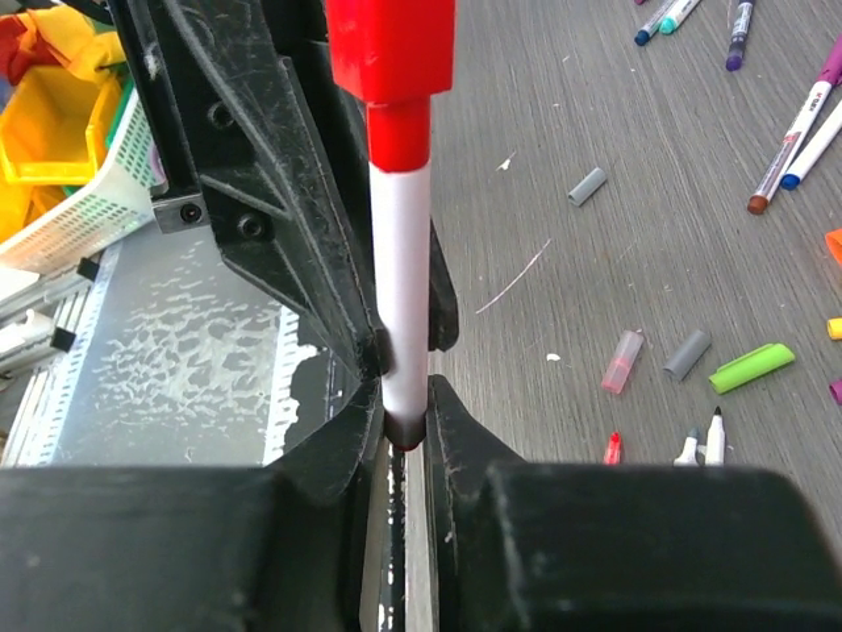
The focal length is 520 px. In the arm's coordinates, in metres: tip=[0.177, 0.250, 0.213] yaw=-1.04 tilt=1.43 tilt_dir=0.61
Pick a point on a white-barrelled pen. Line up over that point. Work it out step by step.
White-barrelled pen: pixel (715, 450)
Spot straight below the gripper: (406, 383)
Offset right in the picture ≈ 0.087 m
Offset up in the picture ≈ 0.021 m (as if seen from straight overhead; perspective puts the point's pixel below the landing spot)
Picture right, in the arm's axes = (cos(yaw), sin(yaw)) = (cos(-1.04), sin(-1.04)) = (0.506, -0.862)
Picture up, in the arm's axes = (-sin(yaw), cos(yaw)) = (0.862, 0.506)
Move = offset right × picture right + offset up × picture up = 0.087 × (0.506, -0.862) + 0.021 × (0.862, 0.506) = (0.062, -0.064) m
Target = tip + move = (0.177, 0.250) + (0.062, -0.064) = (0.239, 0.186) m
Length of the move = √(0.062² + (-0.064)²) = 0.089 m
Lined up already (within 0.02 m)? 0.089 ≥ 0.02, so no
